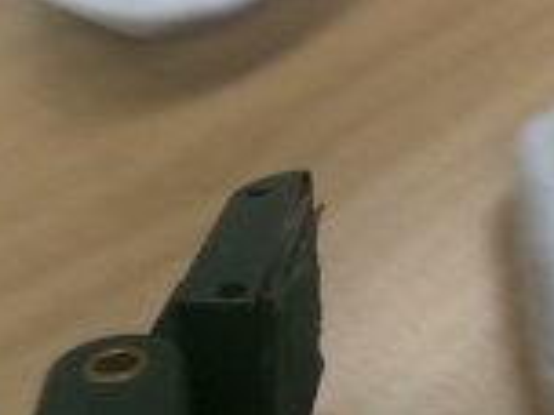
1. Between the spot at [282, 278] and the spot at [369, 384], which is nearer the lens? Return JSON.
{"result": "spot at [282, 278]"}
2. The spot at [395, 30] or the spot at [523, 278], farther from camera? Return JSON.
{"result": "spot at [395, 30]"}
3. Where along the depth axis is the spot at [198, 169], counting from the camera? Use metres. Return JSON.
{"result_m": 0.167}
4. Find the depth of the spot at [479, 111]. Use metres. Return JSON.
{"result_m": 0.169}
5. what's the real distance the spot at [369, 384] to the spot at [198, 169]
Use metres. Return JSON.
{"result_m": 0.057}
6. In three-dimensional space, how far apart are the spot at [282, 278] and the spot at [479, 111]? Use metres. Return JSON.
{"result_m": 0.097}
